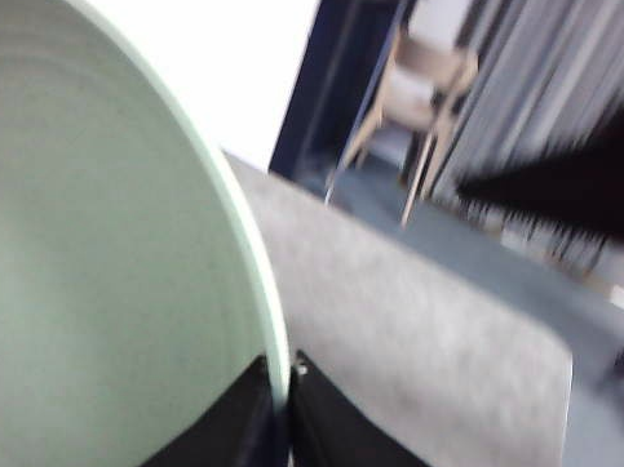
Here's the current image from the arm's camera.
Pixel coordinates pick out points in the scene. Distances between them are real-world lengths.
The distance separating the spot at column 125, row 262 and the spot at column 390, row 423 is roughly 44 cm.
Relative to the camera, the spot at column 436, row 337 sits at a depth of 71 cm.
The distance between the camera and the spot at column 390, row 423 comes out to 55 cm.
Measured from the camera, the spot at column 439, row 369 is 66 cm away.
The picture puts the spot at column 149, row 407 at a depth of 16 cm.
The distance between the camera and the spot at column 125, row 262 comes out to 16 cm.
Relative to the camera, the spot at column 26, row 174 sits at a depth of 16 cm.
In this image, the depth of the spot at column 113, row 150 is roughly 15 cm.
